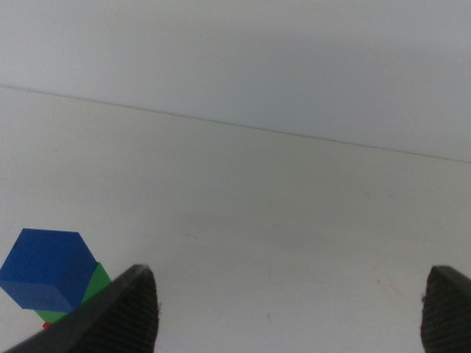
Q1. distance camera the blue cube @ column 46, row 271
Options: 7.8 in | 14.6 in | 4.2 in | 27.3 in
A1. 14.6 in

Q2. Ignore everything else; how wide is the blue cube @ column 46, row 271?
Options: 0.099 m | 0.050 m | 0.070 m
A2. 0.070 m

